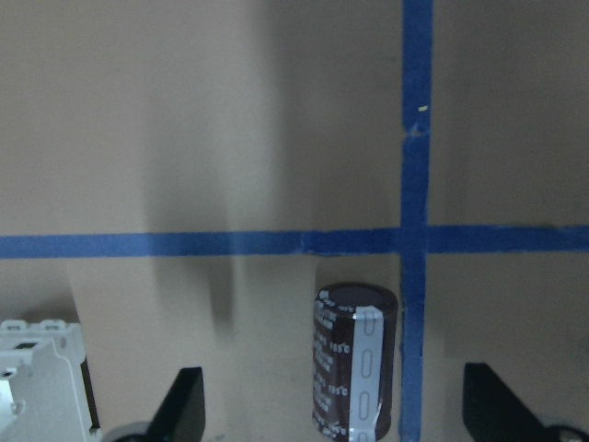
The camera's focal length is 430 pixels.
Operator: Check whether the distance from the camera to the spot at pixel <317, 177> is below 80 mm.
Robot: No
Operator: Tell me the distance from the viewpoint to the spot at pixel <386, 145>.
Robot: 152 mm
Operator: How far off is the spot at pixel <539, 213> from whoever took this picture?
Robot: 153 mm
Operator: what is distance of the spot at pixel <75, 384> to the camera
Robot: 176 mm
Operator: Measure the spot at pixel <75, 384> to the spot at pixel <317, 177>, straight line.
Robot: 131 mm
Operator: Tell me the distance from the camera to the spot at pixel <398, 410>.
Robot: 178 mm
